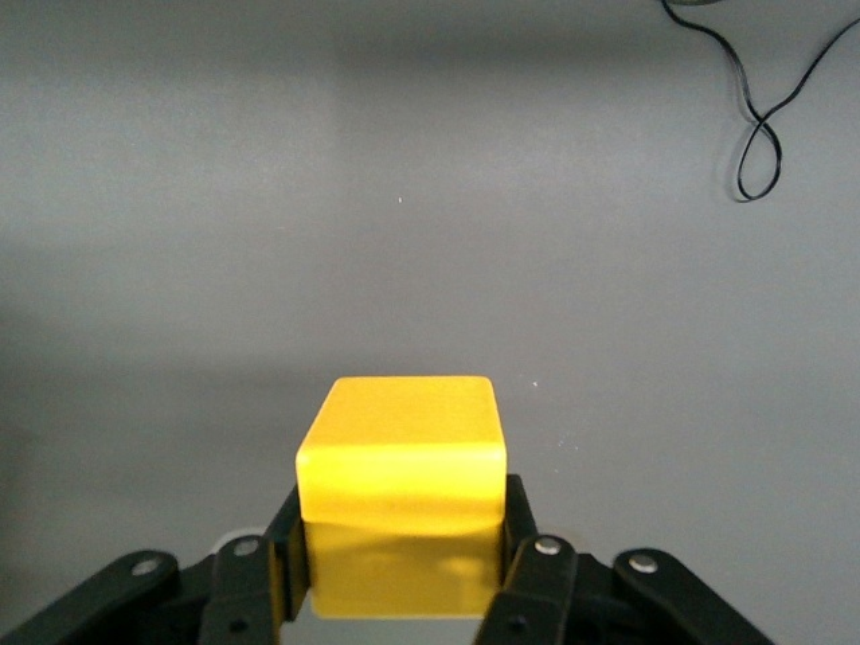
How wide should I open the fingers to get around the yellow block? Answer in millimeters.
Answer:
about 52 mm
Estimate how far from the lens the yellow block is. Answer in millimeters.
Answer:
about 129 mm
